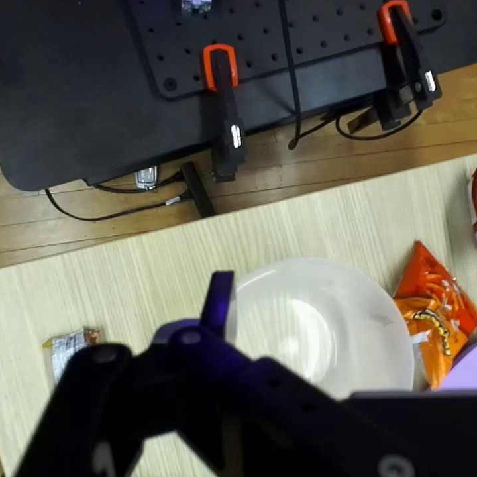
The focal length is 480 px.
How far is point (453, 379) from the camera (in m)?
0.542
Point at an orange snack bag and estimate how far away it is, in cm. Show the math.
Location: (440, 311)
Endpoints: (413, 249), (457, 354)
Size in pixels = sqrt((457 - 413)**2 + (354 - 249)**2) = 114 px
True size ~ 11.8 cm
Depth = focal length * true size / size in pixels = 480 * 11.8 / 114 = 49.7 cm
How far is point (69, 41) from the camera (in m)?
0.427
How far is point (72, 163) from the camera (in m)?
0.430
